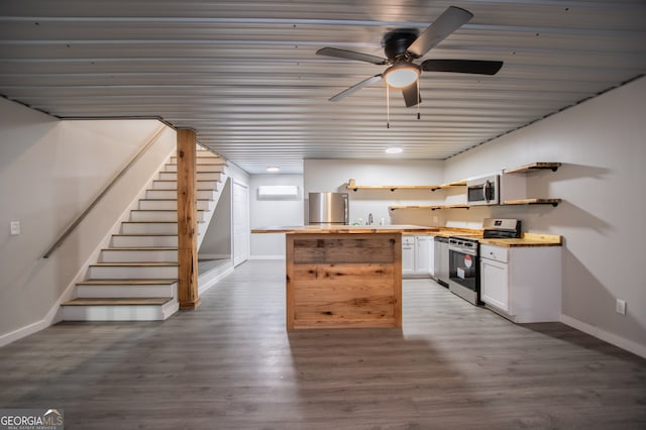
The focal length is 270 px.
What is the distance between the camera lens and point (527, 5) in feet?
5.46

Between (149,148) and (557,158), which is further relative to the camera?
(149,148)

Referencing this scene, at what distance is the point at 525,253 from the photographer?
10.4 feet

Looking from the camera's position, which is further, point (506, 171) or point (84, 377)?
point (506, 171)

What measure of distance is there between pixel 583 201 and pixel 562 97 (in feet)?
3.72

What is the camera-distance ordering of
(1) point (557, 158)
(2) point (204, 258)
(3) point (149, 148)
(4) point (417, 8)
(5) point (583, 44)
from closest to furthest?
(4) point (417, 8), (5) point (583, 44), (1) point (557, 158), (3) point (149, 148), (2) point (204, 258)

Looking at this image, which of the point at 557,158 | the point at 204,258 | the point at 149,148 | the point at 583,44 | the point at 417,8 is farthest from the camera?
the point at 204,258

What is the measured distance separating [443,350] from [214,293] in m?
3.50

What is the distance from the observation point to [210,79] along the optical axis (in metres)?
2.47

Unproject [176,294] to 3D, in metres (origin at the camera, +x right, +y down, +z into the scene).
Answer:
(-1.97, 1.06, 3.67)

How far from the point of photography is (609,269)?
8.91 ft

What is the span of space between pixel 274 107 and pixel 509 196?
3.23m

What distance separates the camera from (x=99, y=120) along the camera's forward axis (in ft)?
11.9

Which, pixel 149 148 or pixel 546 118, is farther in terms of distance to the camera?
pixel 149 148

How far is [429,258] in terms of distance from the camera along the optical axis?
522 cm

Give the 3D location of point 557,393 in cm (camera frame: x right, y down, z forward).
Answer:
(165, 125, 192)

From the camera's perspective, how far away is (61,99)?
2.83 meters

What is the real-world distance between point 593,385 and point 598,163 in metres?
2.13

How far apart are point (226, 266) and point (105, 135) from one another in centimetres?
315

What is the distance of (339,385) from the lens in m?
2.03

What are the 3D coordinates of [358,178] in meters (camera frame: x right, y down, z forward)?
(0.77, -0.79, 5.87)

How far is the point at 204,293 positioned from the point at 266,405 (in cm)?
310

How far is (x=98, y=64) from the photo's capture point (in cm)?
222
